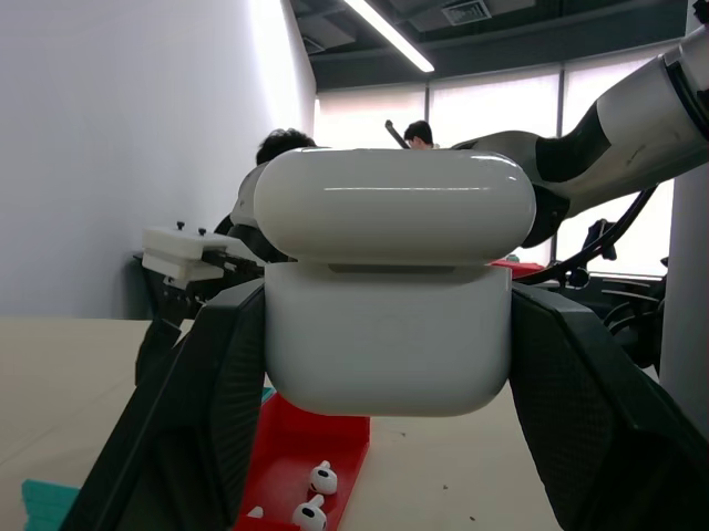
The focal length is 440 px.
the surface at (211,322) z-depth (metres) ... 0.075
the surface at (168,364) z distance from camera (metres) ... 0.067
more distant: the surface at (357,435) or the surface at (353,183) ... surface at (357,435)
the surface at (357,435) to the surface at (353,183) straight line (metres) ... 0.302
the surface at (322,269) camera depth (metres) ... 0.088
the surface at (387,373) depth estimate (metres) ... 0.084
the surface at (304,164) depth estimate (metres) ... 0.080
